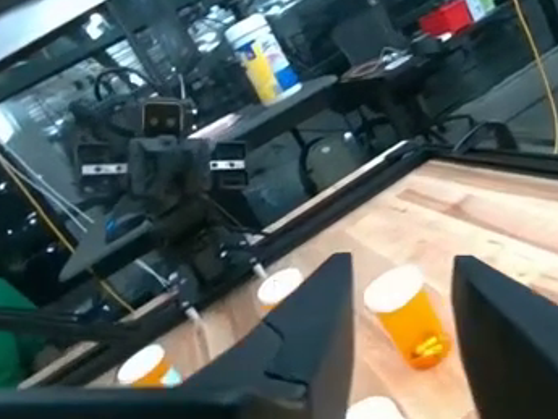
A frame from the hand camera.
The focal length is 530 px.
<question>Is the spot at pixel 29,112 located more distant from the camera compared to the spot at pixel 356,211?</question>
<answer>yep</answer>
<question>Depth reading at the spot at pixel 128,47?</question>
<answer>approx. 3.51 m</answer>
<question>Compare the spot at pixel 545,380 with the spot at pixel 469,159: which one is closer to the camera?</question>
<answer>the spot at pixel 545,380</answer>
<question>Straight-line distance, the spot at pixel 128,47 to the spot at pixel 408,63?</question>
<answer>approx. 1.97 m</answer>
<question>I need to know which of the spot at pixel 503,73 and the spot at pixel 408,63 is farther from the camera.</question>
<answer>the spot at pixel 503,73</answer>
